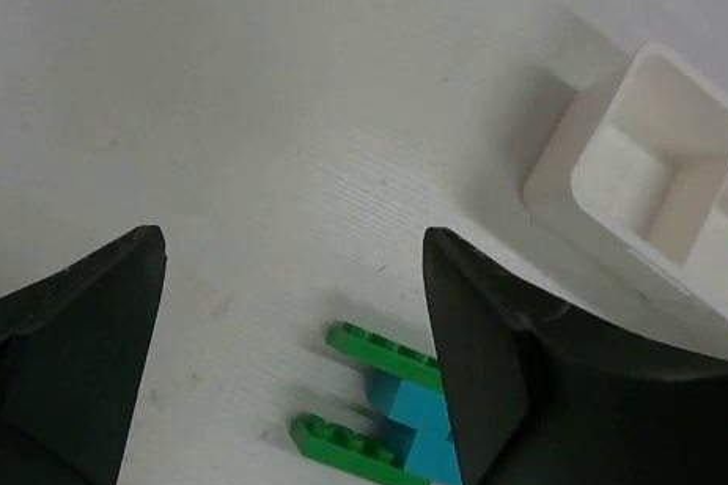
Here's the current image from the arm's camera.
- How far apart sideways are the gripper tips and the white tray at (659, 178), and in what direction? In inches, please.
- 8.0 in right
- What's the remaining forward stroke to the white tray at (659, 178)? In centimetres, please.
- 14.2 cm
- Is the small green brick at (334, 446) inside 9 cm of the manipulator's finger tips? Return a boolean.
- false
